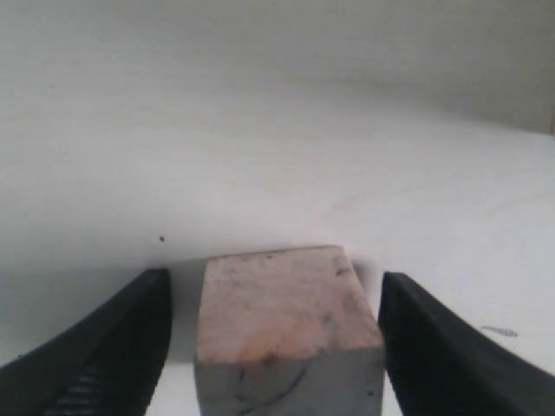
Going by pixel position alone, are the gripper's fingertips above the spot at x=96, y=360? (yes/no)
Yes.
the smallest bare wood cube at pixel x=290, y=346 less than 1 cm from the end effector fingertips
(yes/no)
No.
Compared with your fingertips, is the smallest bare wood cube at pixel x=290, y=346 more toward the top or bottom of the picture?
Bottom.
